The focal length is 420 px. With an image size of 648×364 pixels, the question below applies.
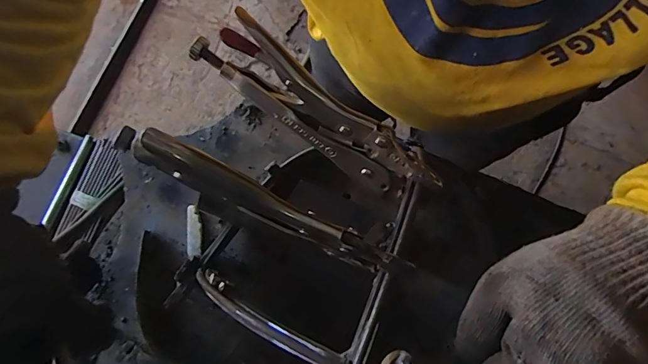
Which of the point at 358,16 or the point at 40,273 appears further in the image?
the point at 358,16

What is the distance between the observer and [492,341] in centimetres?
24.1

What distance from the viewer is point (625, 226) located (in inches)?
8.79

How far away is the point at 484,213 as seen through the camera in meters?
0.377

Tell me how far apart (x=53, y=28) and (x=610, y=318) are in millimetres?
342

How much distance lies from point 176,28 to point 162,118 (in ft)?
0.968

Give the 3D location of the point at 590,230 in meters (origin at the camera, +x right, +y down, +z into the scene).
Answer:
(0.148, 0.027, 0.234)

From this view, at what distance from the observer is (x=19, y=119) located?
0.251m

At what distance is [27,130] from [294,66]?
0.169 m

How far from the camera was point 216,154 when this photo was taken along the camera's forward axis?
1.270 feet

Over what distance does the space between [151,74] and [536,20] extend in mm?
1282

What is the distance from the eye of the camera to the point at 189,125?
127.2cm

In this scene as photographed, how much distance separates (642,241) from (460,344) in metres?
0.113

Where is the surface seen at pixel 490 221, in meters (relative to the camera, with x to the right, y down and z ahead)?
(0.147, 0.035, 0.373)

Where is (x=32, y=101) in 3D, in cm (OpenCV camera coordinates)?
(-17.6, -4.9, 25.5)

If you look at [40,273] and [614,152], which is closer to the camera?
[40,273]

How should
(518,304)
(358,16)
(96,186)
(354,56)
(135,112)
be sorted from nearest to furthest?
(518,304) < (358,16) < (354,56) < (96,186) < (135,112)

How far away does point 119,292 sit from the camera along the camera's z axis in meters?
0.362

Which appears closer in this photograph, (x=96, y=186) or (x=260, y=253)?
(x=260, y=253)

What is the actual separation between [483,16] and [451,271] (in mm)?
216

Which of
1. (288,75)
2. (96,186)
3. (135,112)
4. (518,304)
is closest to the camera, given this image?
(518,304)

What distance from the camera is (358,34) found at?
307 millimetres

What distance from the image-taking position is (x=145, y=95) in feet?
4.246
